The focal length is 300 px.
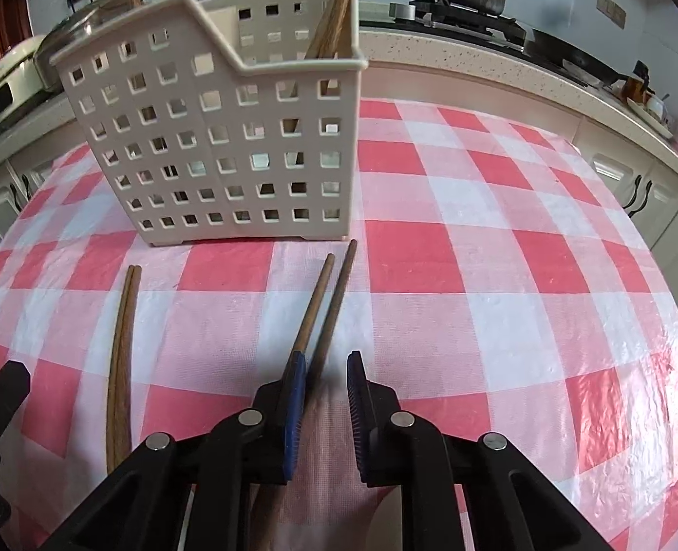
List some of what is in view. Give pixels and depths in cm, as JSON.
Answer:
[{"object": "checked tablecloth", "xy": [494, 269], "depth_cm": 17.4}, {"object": "utensil caddy", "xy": [216, 127], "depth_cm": 11.7}]

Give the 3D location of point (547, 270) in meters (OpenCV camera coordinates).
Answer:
(0.148, -0.005, 0.175)

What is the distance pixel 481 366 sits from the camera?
0.447 feet

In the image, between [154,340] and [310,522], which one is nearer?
[310,522]

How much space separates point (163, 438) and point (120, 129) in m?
0.142

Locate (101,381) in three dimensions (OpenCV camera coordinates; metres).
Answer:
(-0.133, 0.058, 0.121)

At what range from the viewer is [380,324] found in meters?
0.150

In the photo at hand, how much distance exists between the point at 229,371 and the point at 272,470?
0.082m

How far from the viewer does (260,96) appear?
10.6 centimetres

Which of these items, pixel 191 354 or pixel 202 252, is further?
pixel 202 252

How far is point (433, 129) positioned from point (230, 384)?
1.017 ft

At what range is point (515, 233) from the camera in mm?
196

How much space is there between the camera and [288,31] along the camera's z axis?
0.136 metres

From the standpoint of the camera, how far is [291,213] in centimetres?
16.2

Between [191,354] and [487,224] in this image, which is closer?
[191,354]

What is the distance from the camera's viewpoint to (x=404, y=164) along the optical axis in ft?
0.792

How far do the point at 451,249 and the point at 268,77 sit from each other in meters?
0.144

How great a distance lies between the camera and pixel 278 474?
0.195 ft
